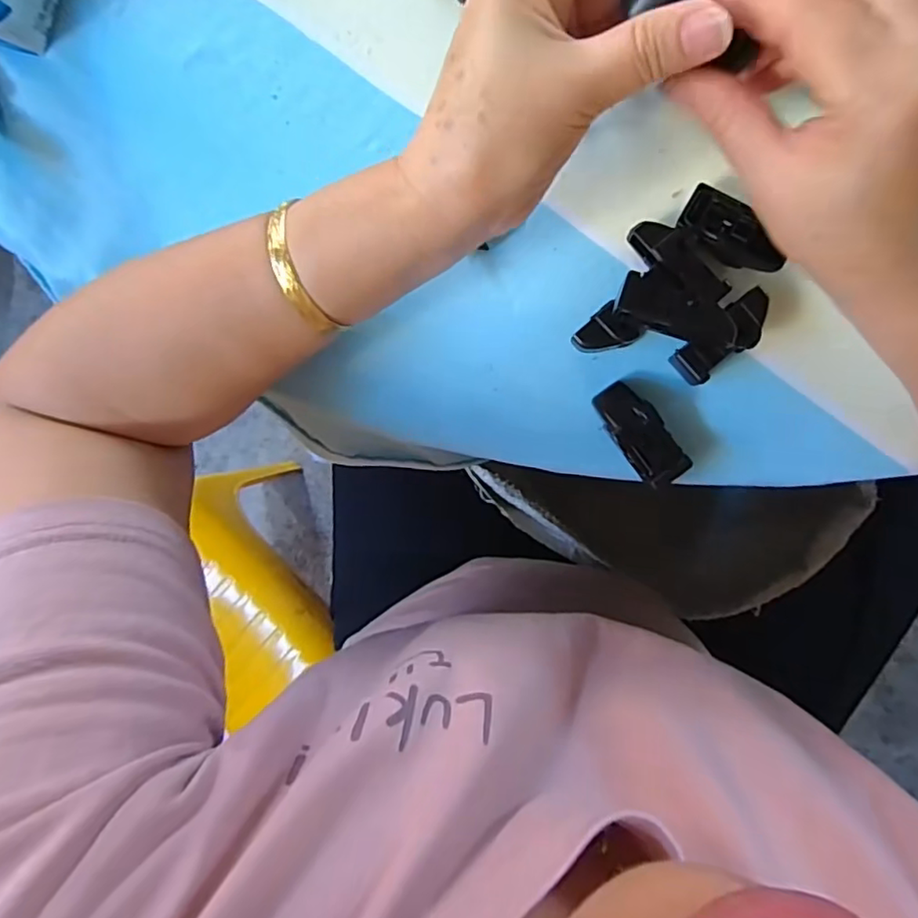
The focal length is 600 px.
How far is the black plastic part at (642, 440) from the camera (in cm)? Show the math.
Edge pixels: (608, 386), (674, 481)
Actual size: about 5.2 cm
Apparent size = sqrt((674 - 608)^2 + (481 - 386)^2) = 116 px
Distance from the camera = focal length * actual size / apparent size = 600 * 5.2 / 116 = 26.9 cm
